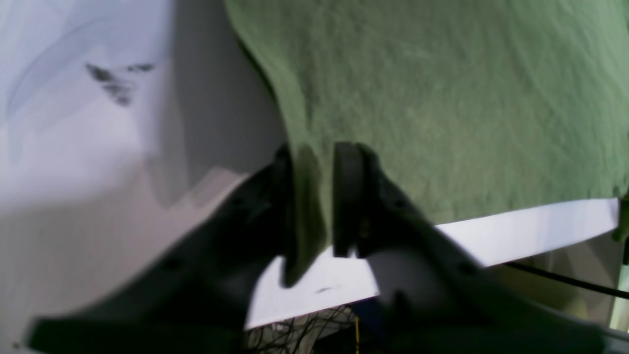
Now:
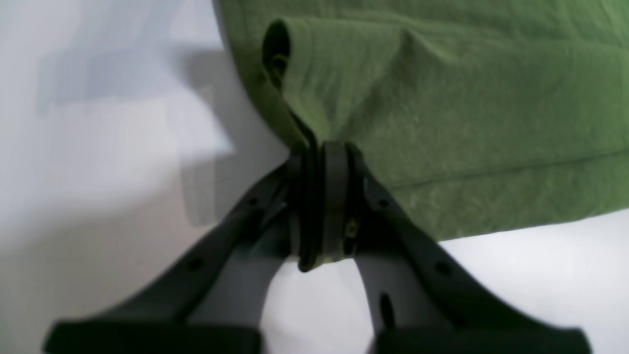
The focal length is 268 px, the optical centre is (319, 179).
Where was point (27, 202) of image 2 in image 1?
out of view
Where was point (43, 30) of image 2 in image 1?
out of view
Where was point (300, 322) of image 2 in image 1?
out of view
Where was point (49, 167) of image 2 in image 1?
out of view
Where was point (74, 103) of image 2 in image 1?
out of view
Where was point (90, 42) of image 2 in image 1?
out of view
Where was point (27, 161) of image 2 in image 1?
out of view
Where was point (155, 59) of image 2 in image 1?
out of view
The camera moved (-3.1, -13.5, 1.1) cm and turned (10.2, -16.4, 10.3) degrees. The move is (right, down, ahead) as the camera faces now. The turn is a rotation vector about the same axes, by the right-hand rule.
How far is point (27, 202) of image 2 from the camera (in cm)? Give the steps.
Match in image 1: out of view, so can't triangulate
Estimated depth ~ 9.9 cm
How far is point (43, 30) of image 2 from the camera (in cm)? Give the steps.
Match in image 1: out of view, so can't triangulate
Estimated depth ~ 11.0 cm
